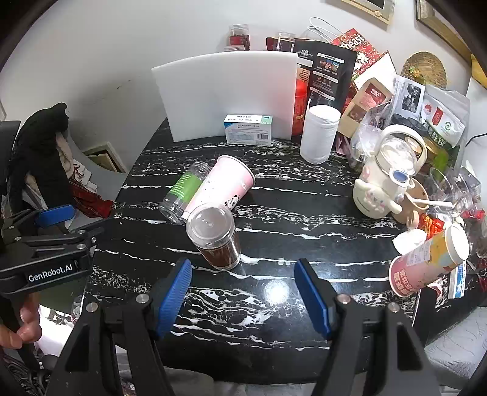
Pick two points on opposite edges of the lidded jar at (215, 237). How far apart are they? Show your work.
Actual size ≈ 5.4 cm
Opposite edges: (192, 242), (235, 233)
Apparent size = √((235 − 192)² + (242 − 233)²) = 44 px
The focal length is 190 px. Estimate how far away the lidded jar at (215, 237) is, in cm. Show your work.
Depth = focal length × actual size / apparent size = 190 × 5.4 / 44 = 23.3 cm
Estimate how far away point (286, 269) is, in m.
0.30
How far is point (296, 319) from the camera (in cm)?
25.2
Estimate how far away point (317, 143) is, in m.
0.38
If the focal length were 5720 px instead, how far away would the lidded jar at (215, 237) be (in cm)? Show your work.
Depth = focal length × actual size / apparent size = 5720 × 5.4 / 44 = 702.0 cm
